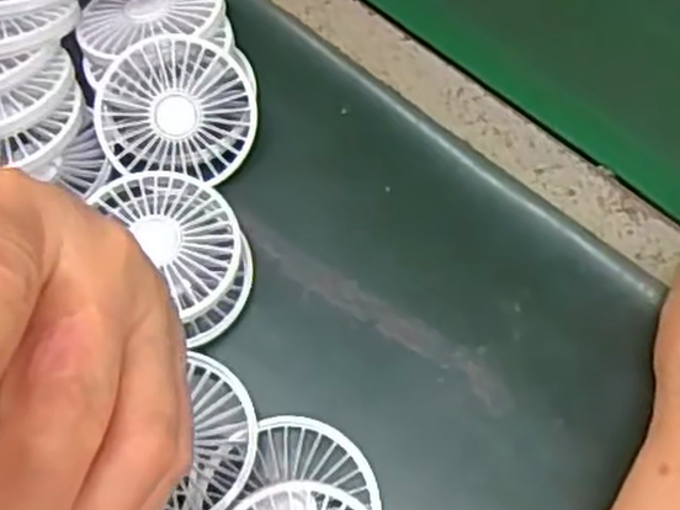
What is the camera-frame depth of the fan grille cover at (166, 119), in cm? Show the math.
Edges: (93, 110), (258, 110)
Physical size across the view ~ 9.3 cm
Size in the image = 258 - 93 = 165 px
Focal length ~ 880 px
Distance from the camera = focal length * physical size / size in the image = 880 * 9.3 / 165 = 49.6 cm
